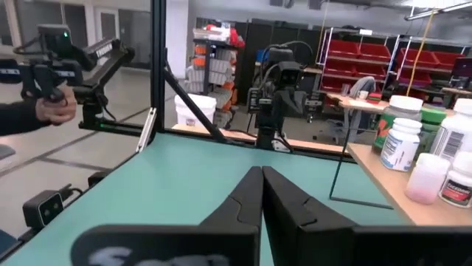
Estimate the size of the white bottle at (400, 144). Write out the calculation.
Physical size ≈ 8.6 cm
Endpoints: (392, 168), (410, 119)
Apparent size = √((410 − 392)² + (168 − 119)²) = 52 px
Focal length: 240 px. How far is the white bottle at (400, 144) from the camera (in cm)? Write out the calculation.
Depth = focal length × physical size ÷ apparent size = 240 × 8.6 ÷ 52 = 39.7 cm
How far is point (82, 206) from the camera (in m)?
0.44
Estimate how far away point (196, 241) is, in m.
0.04
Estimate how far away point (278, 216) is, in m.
0.08
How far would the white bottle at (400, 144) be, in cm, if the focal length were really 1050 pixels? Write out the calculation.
Depth = focal length × physical size ÷ apparent size = 1050 × 8.6 ÷ 52 = 173.7 cm
